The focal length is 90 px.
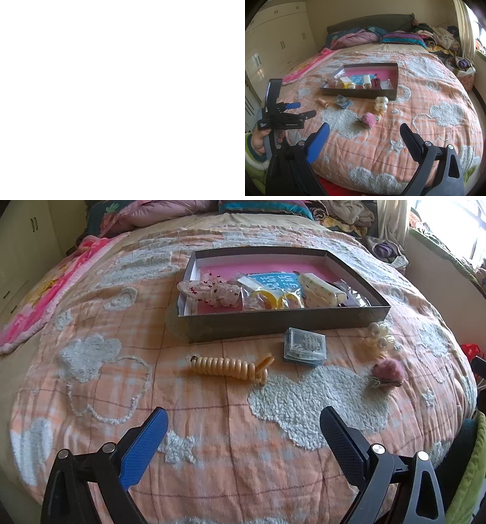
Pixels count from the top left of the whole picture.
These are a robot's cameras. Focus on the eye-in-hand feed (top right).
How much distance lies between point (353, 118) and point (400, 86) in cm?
19.9

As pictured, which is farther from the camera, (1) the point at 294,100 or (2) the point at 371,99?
(1) the point at 294,100

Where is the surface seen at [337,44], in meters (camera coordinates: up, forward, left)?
(0.861, 1.256, 0.432)

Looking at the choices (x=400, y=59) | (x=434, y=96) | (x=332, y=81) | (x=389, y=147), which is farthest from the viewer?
(x=400, y=59)

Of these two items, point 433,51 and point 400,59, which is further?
point 433,51

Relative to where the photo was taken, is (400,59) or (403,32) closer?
(400,59)

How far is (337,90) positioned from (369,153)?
0.232m

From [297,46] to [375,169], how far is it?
2.965 meters

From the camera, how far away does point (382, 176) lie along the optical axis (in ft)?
0.456

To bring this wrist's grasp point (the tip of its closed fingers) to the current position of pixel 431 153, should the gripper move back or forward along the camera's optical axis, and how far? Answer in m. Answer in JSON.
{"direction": "back", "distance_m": 0.078}

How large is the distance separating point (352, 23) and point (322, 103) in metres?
2.245

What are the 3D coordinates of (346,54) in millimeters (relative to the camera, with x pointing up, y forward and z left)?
(454, 846, 183)

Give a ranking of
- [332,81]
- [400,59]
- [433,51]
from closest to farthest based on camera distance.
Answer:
1. [332,81]
2. [400,59]
3. [433,51]

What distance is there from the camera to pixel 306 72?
716 millimetres

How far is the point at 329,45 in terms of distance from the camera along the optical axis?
4.139ft

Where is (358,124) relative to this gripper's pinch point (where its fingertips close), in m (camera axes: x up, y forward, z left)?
(-0.032, 0.111, 0.017)

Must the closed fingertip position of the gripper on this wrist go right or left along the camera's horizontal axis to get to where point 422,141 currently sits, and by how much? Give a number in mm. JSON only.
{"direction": "right", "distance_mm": 55}

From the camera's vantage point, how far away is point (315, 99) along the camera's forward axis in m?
0.352

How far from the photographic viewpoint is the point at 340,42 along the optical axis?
3.996 ft

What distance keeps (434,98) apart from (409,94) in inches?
3.77

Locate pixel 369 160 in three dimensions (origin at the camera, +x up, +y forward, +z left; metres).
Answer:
(-0.133, 0.168, -0.009)

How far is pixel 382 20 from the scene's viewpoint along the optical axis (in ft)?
4.734

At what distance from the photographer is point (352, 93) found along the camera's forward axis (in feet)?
1.008

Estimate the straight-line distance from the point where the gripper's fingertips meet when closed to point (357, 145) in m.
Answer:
0.101

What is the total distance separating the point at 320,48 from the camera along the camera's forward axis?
2408 mm

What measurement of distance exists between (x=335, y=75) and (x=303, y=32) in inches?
111.57

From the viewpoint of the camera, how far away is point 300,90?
447mm
